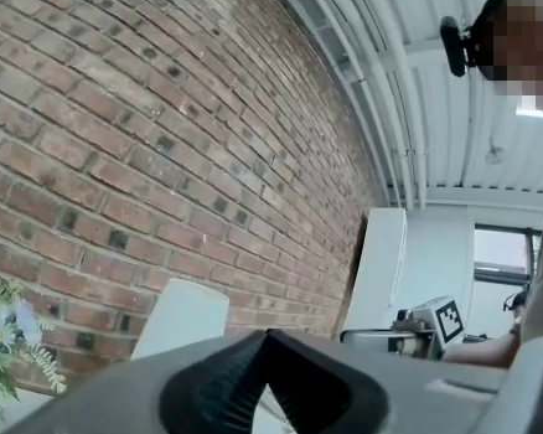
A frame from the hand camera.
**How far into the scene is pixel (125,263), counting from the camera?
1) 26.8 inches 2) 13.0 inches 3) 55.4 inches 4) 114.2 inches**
2

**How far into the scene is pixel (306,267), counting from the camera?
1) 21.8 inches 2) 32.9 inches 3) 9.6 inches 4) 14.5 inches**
2

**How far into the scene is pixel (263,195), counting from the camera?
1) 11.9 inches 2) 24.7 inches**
2

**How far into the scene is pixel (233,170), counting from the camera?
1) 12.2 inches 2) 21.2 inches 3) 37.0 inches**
2

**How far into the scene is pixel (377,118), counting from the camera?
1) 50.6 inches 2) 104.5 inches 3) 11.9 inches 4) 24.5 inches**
1

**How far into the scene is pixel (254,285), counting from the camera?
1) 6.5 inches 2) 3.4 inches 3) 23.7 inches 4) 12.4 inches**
3

